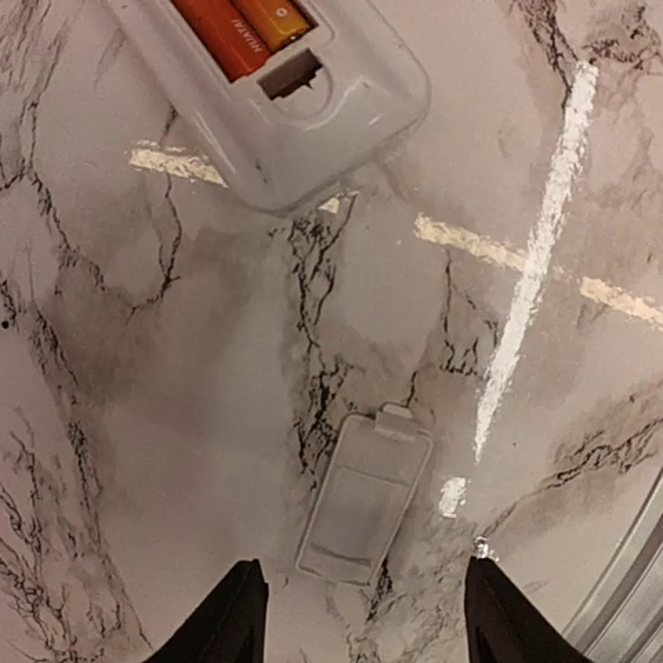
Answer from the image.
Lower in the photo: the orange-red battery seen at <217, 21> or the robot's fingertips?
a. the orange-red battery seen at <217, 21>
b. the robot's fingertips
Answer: b
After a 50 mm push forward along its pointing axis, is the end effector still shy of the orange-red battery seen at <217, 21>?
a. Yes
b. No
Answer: b
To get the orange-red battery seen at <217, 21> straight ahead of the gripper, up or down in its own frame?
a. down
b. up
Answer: b
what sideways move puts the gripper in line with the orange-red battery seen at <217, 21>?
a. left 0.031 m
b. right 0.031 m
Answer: a
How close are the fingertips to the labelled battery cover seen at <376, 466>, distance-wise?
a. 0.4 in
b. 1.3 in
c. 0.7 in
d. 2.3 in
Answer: b
